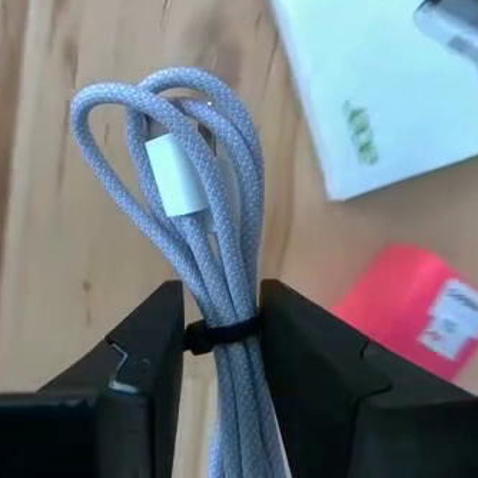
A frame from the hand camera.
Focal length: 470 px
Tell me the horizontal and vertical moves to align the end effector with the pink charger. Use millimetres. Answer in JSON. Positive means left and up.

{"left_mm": -54, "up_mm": -12}

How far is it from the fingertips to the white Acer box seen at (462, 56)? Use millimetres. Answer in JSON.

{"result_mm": 108}

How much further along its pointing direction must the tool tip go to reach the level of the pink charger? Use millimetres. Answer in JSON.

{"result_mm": 21}

